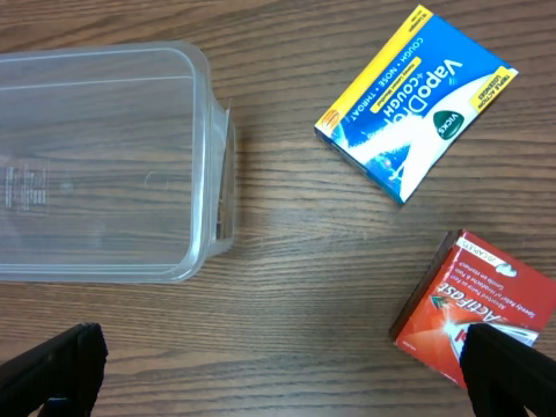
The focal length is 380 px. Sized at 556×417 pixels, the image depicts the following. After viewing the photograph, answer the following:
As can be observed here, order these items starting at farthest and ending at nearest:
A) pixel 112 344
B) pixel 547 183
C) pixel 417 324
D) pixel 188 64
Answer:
pixel 112 344 → pixel 547 183 → pixel 417 324 → pixel 188 64

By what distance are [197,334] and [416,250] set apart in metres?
0.179

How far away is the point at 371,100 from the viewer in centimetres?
25.5

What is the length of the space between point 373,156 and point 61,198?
261 mm

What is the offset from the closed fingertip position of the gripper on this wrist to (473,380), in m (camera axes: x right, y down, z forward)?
(0.047, 0.007, -0.006)

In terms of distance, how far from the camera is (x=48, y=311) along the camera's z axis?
31.7 cm

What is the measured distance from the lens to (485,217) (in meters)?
0.266

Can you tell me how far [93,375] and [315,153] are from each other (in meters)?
0.227

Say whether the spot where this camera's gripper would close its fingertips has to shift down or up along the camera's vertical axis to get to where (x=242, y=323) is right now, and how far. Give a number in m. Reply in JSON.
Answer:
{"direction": "down", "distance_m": 0.054}

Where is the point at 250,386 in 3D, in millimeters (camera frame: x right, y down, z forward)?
(-21, 135, 285)

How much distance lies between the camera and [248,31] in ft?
1.001

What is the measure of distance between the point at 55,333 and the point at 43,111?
0.190 m

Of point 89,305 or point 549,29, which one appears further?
point 89,305

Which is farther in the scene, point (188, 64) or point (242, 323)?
point (242, 323)

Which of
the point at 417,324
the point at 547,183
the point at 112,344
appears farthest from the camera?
the point at 112,344

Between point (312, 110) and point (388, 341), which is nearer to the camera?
point (388, 341)

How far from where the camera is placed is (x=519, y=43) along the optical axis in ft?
0.887

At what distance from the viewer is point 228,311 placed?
292 millimetres

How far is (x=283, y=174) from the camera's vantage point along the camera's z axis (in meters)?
0.292

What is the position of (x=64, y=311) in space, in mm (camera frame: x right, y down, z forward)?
(-180, 86, 314)

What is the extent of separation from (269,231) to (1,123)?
10.45 inches

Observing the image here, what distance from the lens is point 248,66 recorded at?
30.3cm

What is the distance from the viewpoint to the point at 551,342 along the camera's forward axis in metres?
0.254

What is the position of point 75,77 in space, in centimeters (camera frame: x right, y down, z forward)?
(-13.3, -8.7, 24.5)

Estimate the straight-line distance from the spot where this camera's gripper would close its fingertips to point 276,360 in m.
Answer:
0.205

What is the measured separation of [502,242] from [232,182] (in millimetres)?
198

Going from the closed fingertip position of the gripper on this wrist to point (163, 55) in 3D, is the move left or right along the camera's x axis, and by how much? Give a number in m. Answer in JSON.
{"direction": "left", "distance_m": 0.064}
